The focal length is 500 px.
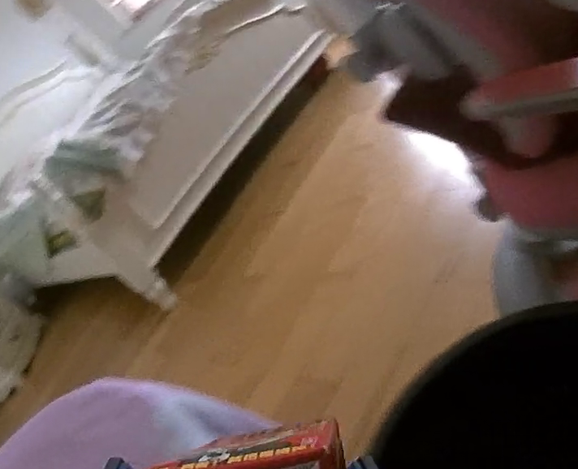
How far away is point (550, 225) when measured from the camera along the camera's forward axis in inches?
21.24

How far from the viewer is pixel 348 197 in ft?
5.585

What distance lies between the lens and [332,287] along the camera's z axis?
140.7 centimetres

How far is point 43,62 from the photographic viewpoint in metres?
3.767

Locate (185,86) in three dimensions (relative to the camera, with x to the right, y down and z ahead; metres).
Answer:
(-0.416, -0.642, 2.043)

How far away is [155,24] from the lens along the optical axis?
415.3 cm

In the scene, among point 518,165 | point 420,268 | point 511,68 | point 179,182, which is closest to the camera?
point 511,68

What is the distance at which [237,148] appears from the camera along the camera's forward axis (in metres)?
2.236

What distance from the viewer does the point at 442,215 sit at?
134.5 centimetres

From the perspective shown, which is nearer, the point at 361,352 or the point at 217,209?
the point at 361,352

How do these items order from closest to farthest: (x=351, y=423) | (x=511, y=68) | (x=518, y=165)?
(x=511, y=68) < (x=518, y=165) < (x=351, y=423)

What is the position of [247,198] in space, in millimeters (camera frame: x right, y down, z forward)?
(-179, -160, 2193)

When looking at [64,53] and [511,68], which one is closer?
[511,68]

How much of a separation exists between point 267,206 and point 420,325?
3.388 ft

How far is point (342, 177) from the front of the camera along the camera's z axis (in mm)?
1827

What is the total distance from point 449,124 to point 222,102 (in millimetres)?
1704

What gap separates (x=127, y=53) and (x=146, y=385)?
441.8 centimetres

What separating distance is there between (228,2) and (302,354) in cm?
177.9

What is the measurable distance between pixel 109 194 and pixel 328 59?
5.415 ft

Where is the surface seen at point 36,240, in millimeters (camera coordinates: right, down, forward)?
(-1230, -16, 2257)

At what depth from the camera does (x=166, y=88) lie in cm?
196.4

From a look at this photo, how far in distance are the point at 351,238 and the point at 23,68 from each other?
11.445 feet
